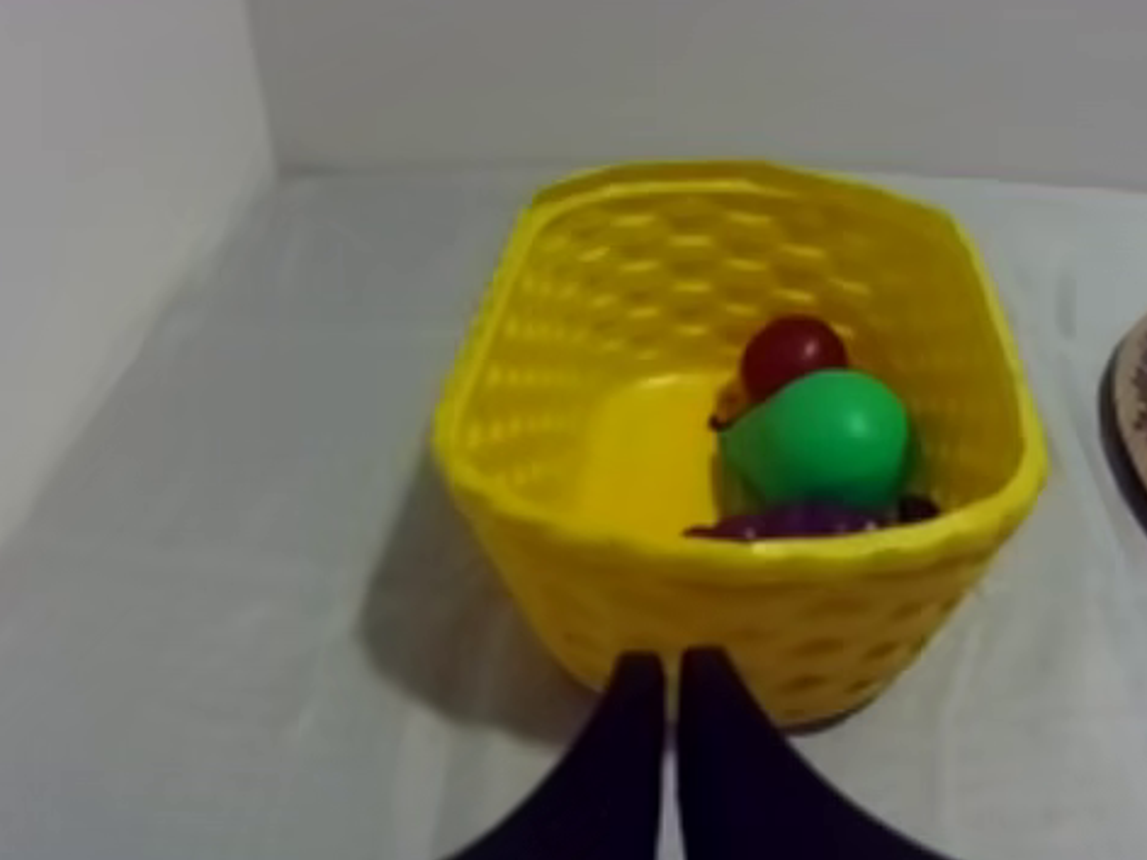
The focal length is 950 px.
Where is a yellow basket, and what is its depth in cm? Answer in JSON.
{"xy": [805, 615], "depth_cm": 24.5}
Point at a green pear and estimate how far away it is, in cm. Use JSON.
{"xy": [810, 438], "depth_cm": 33.9}
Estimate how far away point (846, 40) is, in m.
0.58
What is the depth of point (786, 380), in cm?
39.6
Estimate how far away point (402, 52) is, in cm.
59.9
